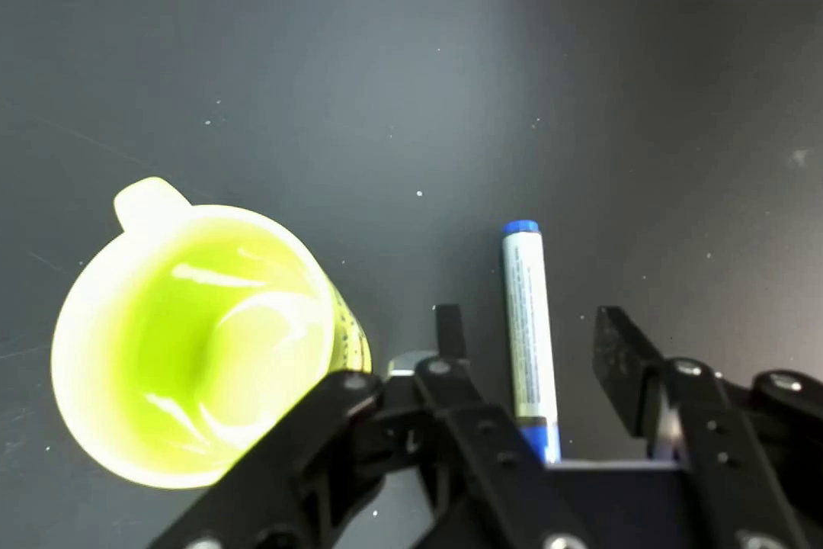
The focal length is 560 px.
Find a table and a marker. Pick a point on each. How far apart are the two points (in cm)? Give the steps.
Table: pixel (398, 100), depth ≈ 29.8 cm
Marker: pixel (531, 339), depth ≈ 25.7 cm
Offset in the image plane ≈ 13.9 cm
Depth offset = 29.8 − 25.7 = 4.1 cm
Total distance = √(offset in the image plane² + depth offset²) = √(13.9² + 4.1²) = 14.5 cm
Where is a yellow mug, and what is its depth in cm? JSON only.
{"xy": [192, 344], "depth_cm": 24.9}
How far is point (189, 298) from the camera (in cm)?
23.0
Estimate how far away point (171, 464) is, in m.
0.164
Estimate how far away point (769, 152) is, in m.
0.284
